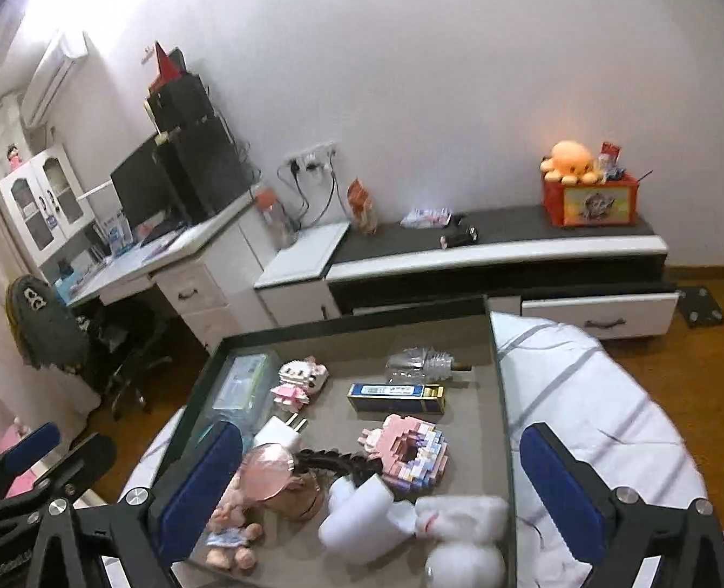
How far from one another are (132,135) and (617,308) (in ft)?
7.604

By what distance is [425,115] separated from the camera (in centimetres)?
107.3

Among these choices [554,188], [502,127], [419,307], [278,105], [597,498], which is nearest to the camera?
[597,498]

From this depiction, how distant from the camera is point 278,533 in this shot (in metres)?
0.202

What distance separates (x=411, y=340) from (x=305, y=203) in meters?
1.222

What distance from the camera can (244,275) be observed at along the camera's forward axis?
1.210 m

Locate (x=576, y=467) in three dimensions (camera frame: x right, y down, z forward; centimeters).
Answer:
(6.1, 4.8, 7.1)

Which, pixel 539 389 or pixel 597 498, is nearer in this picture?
pixel 597 498

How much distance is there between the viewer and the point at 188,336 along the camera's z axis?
6.664 feet

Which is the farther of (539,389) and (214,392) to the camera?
(214,392)

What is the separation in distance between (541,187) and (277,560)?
134.0 cm

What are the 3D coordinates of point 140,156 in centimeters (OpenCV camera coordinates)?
(-104.7, -68.3, 122.7)

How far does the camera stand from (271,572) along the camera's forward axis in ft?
0.575

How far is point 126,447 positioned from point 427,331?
6.186 feet

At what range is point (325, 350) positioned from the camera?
325 millimetres

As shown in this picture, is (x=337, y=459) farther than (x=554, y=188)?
No

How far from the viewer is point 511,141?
1042 mm

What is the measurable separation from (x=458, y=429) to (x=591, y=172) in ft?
3.357

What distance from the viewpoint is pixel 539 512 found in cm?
15.7

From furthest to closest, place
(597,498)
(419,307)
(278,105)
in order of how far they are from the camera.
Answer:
(278,105)
(419,307)
(597,498)

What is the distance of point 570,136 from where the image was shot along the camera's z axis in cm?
95.2

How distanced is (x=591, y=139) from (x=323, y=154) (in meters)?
1.041

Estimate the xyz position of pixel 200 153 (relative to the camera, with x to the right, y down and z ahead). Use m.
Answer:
(-0.611, -0.546, 1.082)
